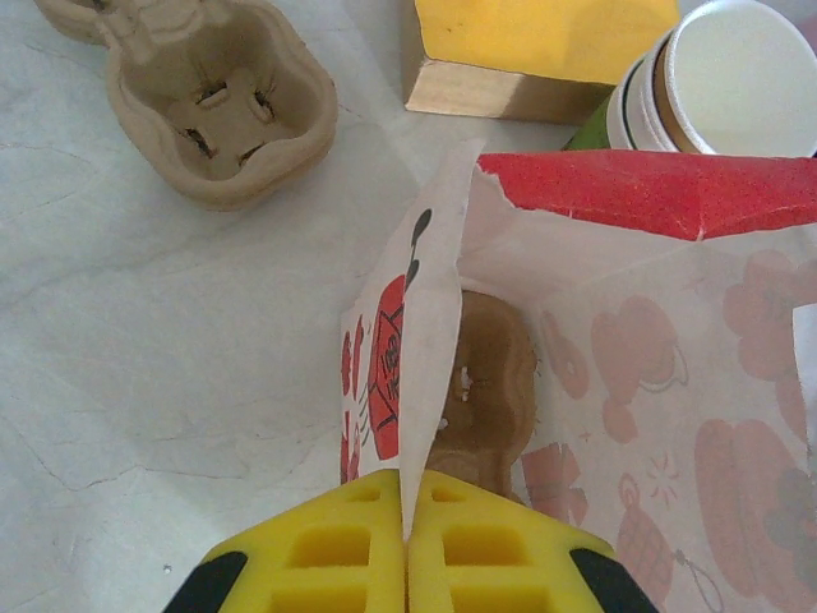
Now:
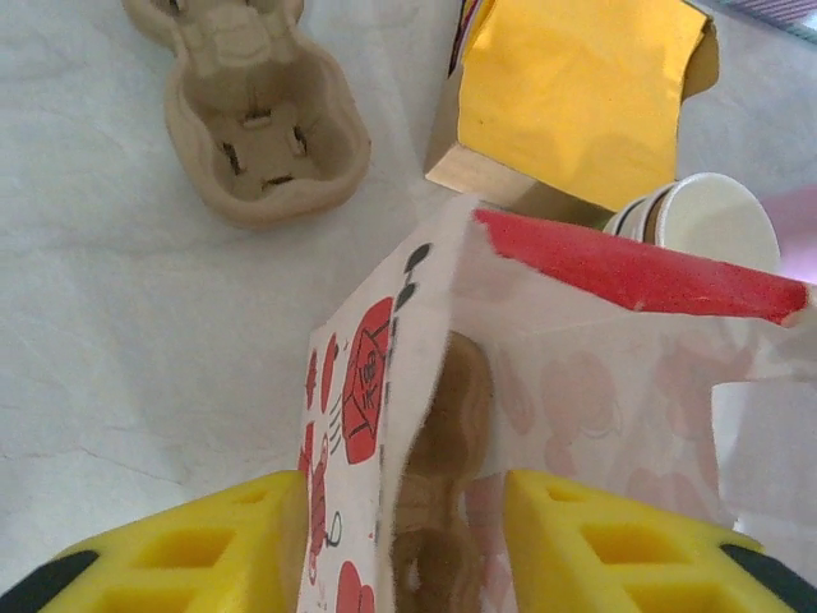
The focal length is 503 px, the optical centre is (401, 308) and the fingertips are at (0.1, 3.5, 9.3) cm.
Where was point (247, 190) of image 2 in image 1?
[224, 171]
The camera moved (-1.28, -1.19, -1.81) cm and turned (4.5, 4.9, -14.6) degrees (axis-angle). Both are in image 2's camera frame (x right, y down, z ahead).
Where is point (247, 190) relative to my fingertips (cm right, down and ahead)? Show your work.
Same point in image 1: (224, 171)
Lens distortion: small
Corrected for the turn = (224, 171) rotated by (-4.5, -4.9, 14.6) degrees = (215, 163)
Disparity in x = 215 − 247 = -32 px
Pixels from centre = 215 − 401 = -186 px
Depth = (focal length × move right − pixels from centre × move ahead) / disparity = (503 × (-1.28) − (-186) × (-1.81)) / (-32) = (-643.84 − 336.66) / (-32) = -980.5 / (-32) = 30.6 cm
Right of the camera = (x − centre x) × depth / focal length = (247 − 401) × 30.6 / 503 = -9.4 cm
Down from the camera = (y − centre y) × depth / focal length = (190 − 308) × 30.6 / 503 = -7.2 cm
Offset = (right, down, depth) − fingertips = (-9.4, -7.2, 30.6) − (0.1, 3.5, 9.3) = (-9.5, -10.7, 21.3) cm
Would closing now pinch that exact spot? no
